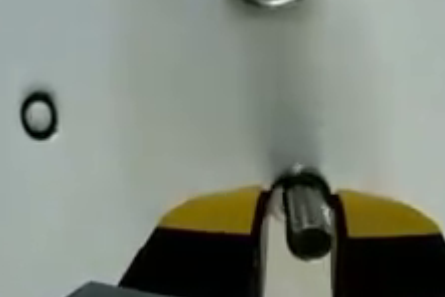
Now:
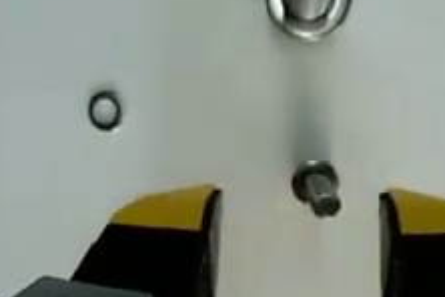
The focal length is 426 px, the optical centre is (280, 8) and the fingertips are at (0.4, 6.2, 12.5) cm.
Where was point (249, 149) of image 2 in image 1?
[213, 150]
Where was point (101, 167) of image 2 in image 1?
[37, 180]
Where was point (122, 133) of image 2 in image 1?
[59, 140]
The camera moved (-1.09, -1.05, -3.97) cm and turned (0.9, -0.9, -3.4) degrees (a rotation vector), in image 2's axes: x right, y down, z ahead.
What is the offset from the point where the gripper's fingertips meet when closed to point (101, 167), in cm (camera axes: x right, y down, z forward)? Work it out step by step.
Same point in image 1: (37, 180)
Lens distortion: too large to triangulate
Depth by eye ≈ 17.7 cm
Right of the camera ≈ -8.4 cm
Down from the camera ≈ 7.4 cm
From the fingertips = (right, down, depth) - fingertips = (-8.4, 7.4, 17.7) - (0.4, 6.2, 12.5) = (-8.8, 1.2, 5.2) cm
Is that point where the fingertips would close? no
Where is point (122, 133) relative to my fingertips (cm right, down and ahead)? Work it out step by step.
Same point in image 1: (59, 140)
Lens distortion: too large to triangulate
Depth by eye ≈ 18.2 cm
Right of the camera ≈ -7.3 cm
Down from the camera ≈ 5.8 cm
From the fingertips = (right, down, depth) - fingertips = (-7.3, 5.8, 18.2) - (0.4, 6.2, 12.5) = (-7.7, -0.4, 5.7) cm
Is that point where the fingertips would close? no
